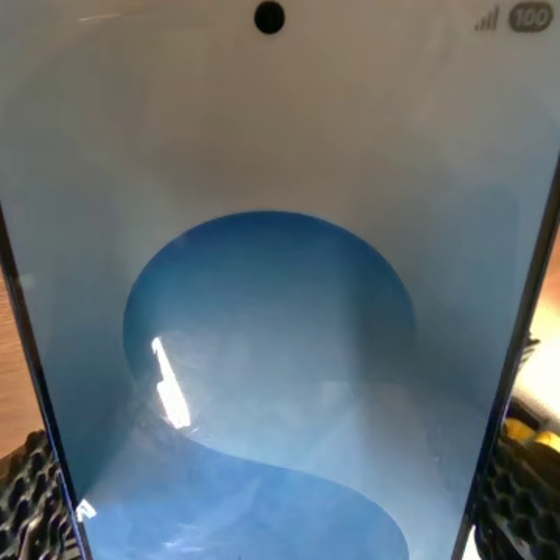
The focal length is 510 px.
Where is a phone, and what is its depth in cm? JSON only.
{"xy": [276, 168], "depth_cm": 6.5}
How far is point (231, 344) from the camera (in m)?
0.077
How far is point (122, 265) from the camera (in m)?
0.071
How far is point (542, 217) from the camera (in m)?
0.066
